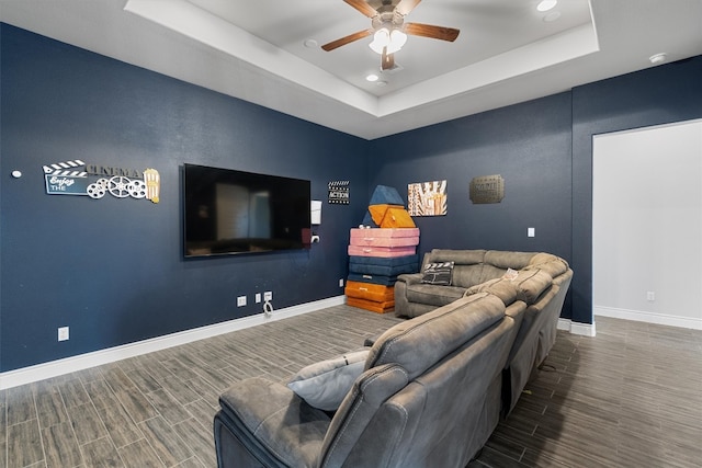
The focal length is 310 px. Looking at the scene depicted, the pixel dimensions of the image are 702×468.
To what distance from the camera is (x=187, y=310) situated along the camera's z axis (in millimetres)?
3691

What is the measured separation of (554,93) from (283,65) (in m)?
3.50

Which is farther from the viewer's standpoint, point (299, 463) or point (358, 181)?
point (358, 181)

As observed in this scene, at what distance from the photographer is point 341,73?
4184mm

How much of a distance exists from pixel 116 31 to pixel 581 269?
217 inches

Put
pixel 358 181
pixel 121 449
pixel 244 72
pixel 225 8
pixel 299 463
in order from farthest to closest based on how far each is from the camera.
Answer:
pixel 358 181 > pixel 244 72 > pixel 225 8 > pixel 121 449 > pixel 299 463

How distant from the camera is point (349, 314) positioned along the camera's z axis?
4.86 meters

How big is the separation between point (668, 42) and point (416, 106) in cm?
257

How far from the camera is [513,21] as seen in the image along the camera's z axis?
3115mm

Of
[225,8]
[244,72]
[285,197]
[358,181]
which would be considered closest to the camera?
[225,8]

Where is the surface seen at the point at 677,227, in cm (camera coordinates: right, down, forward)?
(430, -9, 414)

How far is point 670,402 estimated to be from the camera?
2.39 metres

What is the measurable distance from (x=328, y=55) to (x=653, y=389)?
452 centimetres

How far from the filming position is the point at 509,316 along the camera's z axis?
1.50 m

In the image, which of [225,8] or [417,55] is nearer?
[225,8]

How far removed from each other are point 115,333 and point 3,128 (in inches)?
80.1

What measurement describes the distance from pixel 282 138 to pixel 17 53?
2706mm

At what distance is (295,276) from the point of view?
4.82 meters

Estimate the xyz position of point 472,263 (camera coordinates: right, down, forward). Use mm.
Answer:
(1777, 434, 4602)

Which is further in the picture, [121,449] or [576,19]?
[576,19]

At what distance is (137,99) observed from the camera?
3.31 meters

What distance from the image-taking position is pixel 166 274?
3537 millimetres

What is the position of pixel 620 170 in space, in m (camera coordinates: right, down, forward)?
(3.91, -0.92, 4.56)
